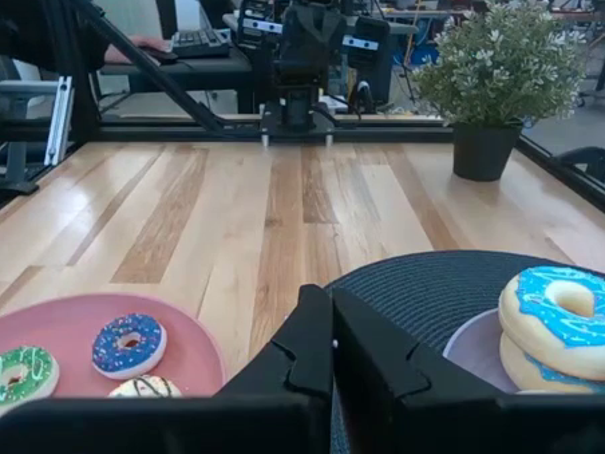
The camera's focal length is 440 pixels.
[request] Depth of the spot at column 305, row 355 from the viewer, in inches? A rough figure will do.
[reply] Roughly 3 inches.
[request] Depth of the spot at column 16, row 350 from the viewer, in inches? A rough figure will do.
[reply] Roughly 11 inches.
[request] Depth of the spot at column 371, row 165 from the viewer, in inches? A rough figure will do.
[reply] Roughly 25 inches.
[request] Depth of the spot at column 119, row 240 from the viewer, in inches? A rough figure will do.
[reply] Roughly 17 inches.
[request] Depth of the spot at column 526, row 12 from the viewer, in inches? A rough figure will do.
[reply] Roughly 20 inches.
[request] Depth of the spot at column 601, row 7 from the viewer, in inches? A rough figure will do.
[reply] Roughly 154 inches.
